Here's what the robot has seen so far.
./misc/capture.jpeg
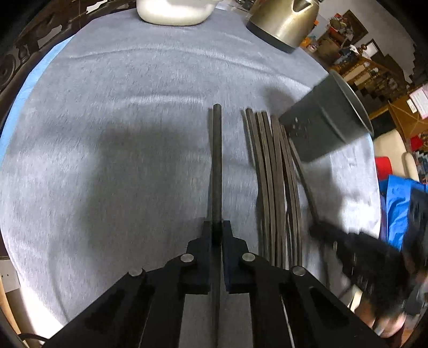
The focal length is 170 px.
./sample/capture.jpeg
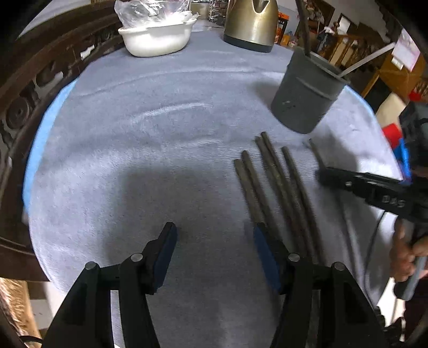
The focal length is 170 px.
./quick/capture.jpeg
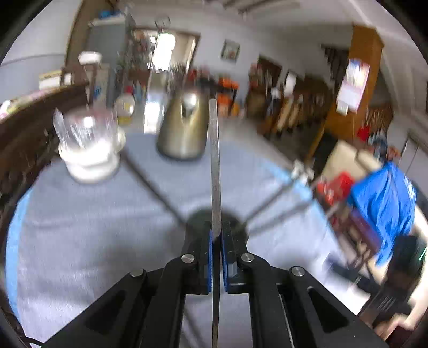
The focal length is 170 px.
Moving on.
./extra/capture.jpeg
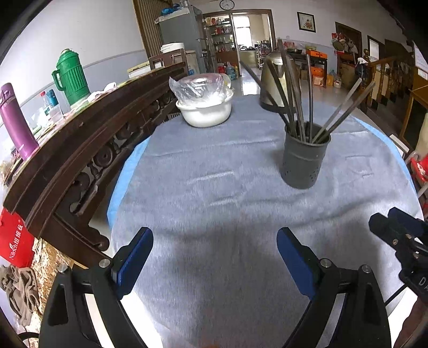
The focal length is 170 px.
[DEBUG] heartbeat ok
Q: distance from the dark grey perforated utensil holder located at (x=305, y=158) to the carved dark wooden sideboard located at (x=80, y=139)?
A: 46.4 cm or so.
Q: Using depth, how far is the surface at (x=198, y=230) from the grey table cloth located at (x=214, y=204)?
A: The distance is about 5.7 cm.
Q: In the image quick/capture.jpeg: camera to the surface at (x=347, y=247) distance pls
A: It's roughly 112.8 cm from the lens.
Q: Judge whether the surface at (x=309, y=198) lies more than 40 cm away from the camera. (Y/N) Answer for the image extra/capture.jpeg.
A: N
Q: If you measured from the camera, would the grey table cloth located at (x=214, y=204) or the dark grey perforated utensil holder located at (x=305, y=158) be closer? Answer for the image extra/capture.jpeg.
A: The dark grey perforated utensil holder is nearer the lens.
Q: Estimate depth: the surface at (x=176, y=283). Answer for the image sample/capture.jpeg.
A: 11.1 cm or so.
